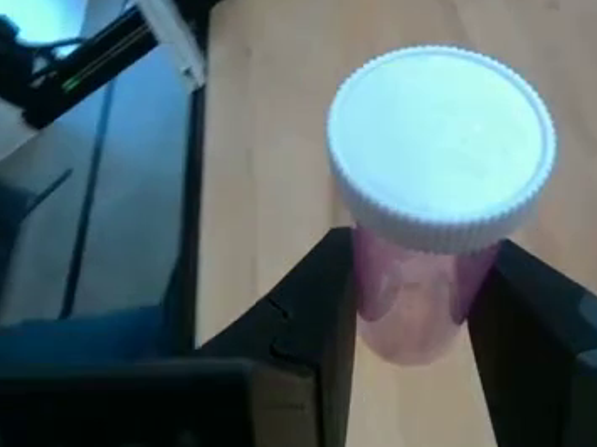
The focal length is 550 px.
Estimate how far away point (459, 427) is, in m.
0.232
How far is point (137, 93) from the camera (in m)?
2.365
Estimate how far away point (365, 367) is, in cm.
26.8
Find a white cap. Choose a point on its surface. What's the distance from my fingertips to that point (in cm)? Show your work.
Where the fingertips would meet: at (413, 248), depth ≈ 10.9 cm
White cap: at (441, 131), depth ≈ 6.4 cm
Ahead = object depth - fingertip depth = 6.4 - 10.9 = -4.5 cm
Right of the fingertips ≈ -0.1 cm
Down from the fingertips ≈ -2.1 cm
Total distance = √(ahead² + right² + down²) = √((-4.5)² + (-0.1)² + (-2.1)²) = 5.0 cm
